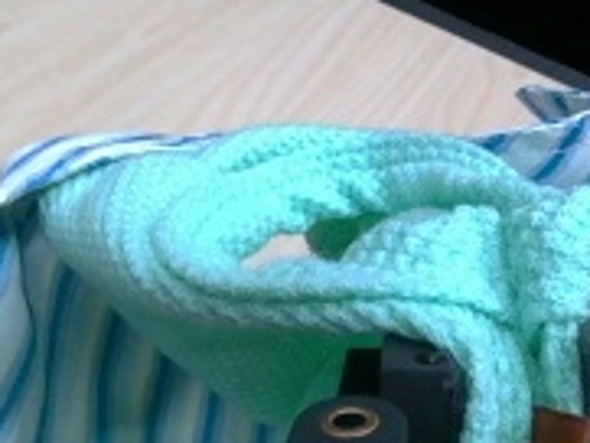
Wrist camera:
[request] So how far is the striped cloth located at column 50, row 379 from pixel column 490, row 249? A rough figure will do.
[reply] 92 millimetres
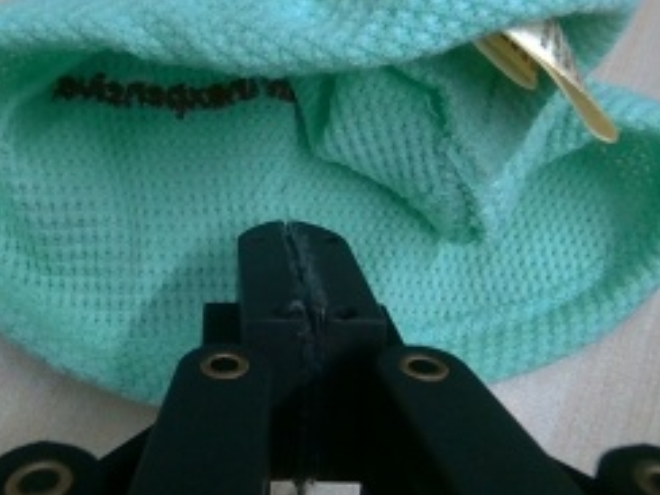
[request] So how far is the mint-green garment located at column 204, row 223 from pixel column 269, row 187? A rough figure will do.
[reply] 14 millimetres
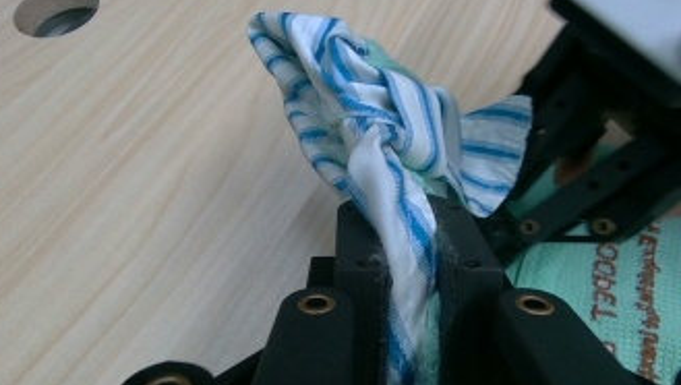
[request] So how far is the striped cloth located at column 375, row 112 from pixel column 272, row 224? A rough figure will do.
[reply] 119 millimetres
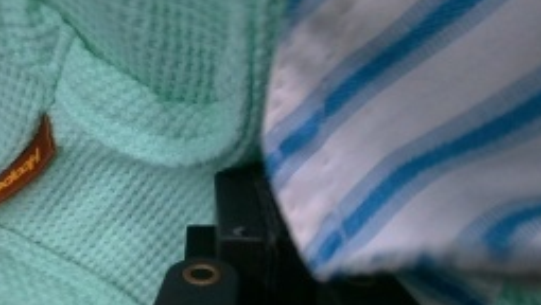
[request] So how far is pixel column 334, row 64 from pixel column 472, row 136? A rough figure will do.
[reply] 21 millimetres
